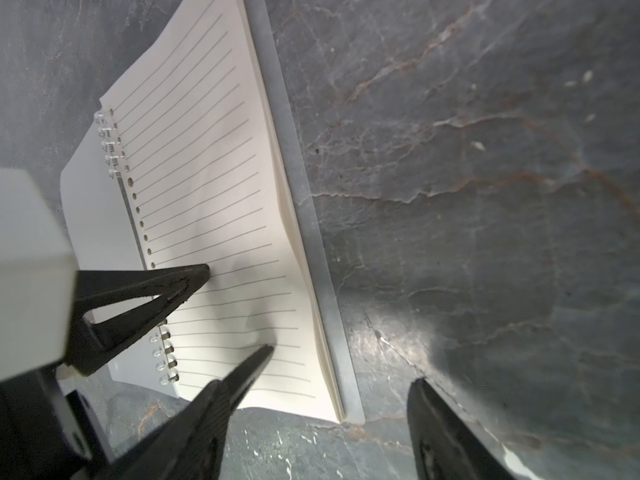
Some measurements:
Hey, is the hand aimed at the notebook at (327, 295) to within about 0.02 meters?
Yes.
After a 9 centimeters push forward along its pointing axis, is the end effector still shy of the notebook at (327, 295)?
No.
